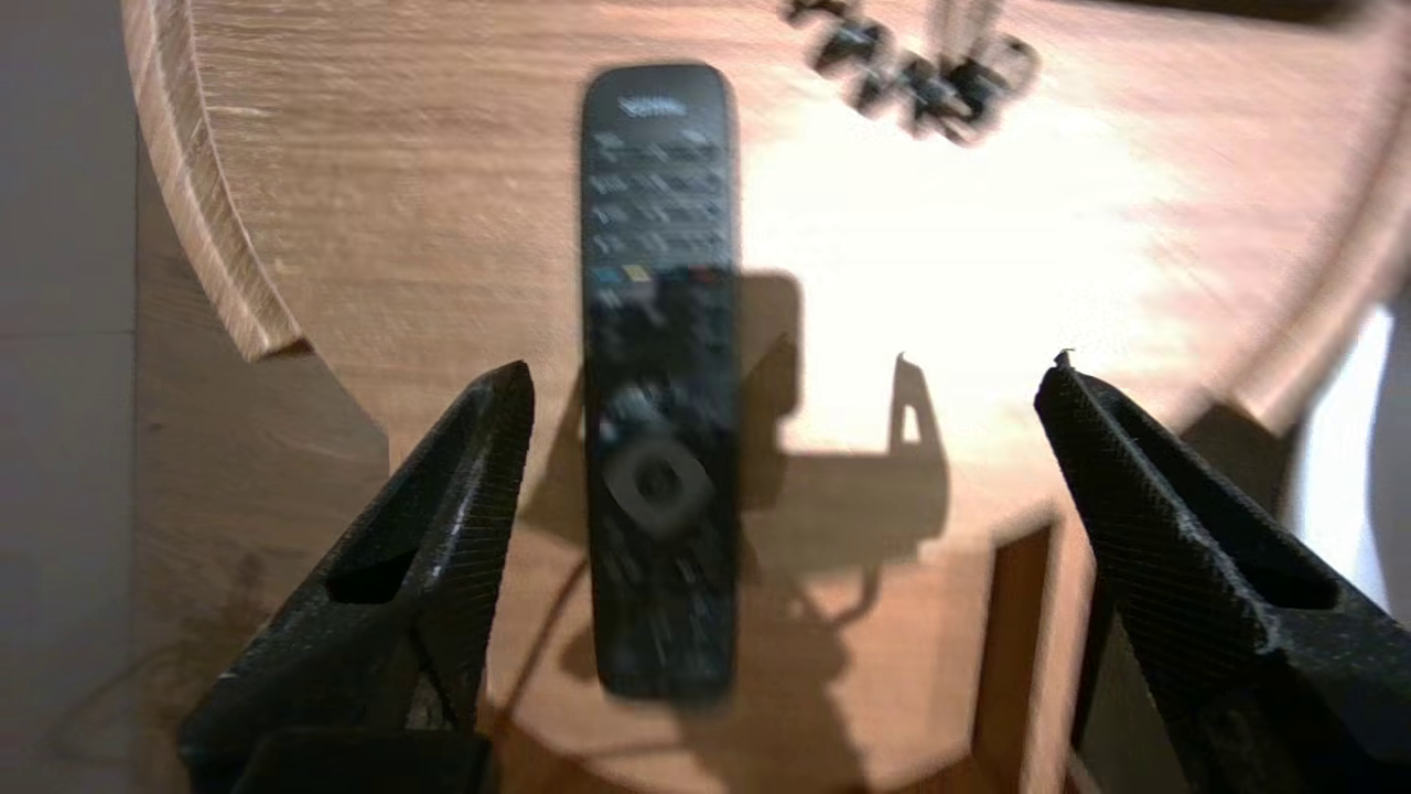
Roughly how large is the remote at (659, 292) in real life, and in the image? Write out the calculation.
Real span ≈ 19.3 cm
Endpoints: (656, 64), (667, 702)
Span in pixels = √((667 - 656)² + (702 - 64)²) = 638 px
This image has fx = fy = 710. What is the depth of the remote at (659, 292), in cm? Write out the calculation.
Depth = focal length × real span / span in pixels = 710 × 19.3 / 638 = 21.5 cm
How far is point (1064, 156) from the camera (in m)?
0.207
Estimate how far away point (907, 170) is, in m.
0.215
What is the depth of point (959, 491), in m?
0.228
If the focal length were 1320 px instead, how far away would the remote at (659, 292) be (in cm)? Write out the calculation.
Depth = focal length × real span / span in pixels = 1320 × 19.3 / 638 = 39.9 cm
